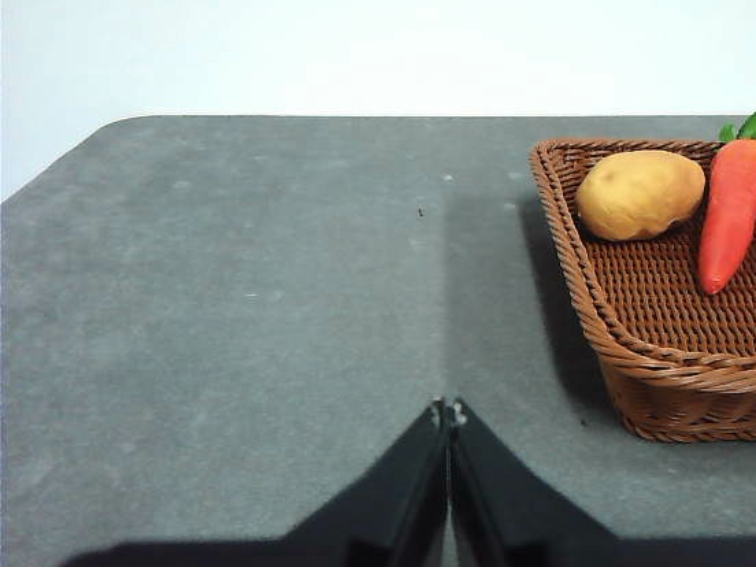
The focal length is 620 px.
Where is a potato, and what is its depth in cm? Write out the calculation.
Location: (634, 193)
Opposite edges: (575, 200), (702, 189)
Span in pixels = √((702 − 575)² + (200 − 189)²) = 127 px
True span ≈ 8.7 cm
Distance = focal length × true span ÷ span in pixels = 620 × 8.7 ÷ 127 = 42.5 cm
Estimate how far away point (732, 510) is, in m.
0.261
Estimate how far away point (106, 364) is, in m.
0.326
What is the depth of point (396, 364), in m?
0.334
